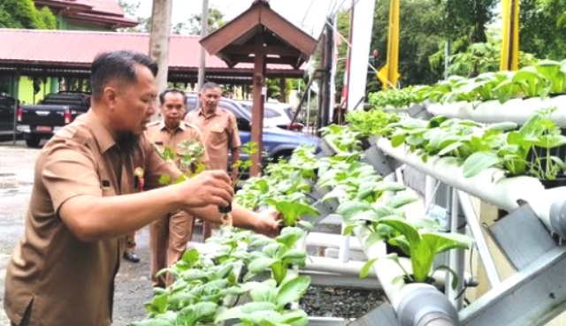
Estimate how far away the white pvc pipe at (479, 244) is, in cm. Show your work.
Edges: (461, 191), (496, 286)
True size ≈ 35.2 cm
Size in pixels = √((496 − 461)² + (286 − 191)²) = 101 px
Focal length ≈ 700 px
Distance = focal length × true size / size in pixels = 700 × 35.2 / 101 = 244.0 cm
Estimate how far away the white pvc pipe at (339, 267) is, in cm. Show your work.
Edges: (305, 263), (374, 271)
True size ≈ 29.5 cm
Size in pixels = √((374 − 305)² + (271 − 263)²) = 69 px
Distance = focal length × true size / size in pixels = 700 × 29.5 / 69 = 299.3 cm
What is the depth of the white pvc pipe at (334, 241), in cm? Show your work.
Edges: (306, 238), (361, 245)
True size ≈ 33.1 cm
Size in pixels = √((361 − 306)² + (245 − 238)²) = 55 px
Distance = focal length × true size / size in pixels = 700 × 33.1 / 55 = 421.3 cm
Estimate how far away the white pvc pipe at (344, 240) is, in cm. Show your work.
Edges: (344, 222), (340, 261)
True size ≈ 17.2 cm
Size in pixels = √((344 − 340)² + (261 − 222)²) = 39 px
Distance = focal length × true size / size in pixels = 700 × 17.2 / 39 = 308.7 cm
